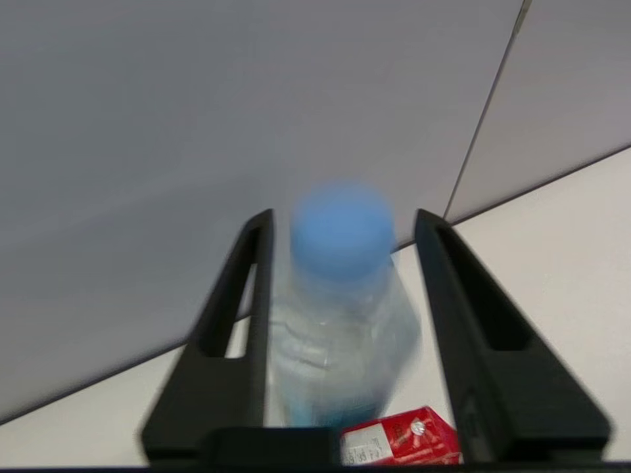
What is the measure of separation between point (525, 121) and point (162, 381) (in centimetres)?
30.3

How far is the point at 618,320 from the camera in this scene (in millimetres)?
301

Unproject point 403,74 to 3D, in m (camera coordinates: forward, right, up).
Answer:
(0.207, 0.043, 0.079)

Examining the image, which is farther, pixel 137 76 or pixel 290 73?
pixel 290 73

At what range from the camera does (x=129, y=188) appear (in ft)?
0.587

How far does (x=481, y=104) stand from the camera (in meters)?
0.254

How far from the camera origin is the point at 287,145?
20.4 centimetres

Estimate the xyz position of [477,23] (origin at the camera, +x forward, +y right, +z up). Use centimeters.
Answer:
(20.5, 7.9, 10.3)

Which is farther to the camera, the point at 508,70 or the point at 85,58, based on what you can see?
the point at 508,70

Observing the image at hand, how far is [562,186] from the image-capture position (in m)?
0.385

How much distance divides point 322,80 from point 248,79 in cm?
3.5

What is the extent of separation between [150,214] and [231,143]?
50mm

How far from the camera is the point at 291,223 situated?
232 mm

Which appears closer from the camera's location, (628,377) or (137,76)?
(137,76)

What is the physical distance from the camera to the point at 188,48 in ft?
0.486

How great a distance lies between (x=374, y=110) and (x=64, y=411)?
261 millimetres

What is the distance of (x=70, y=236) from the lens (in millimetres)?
182

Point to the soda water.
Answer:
[344,309]
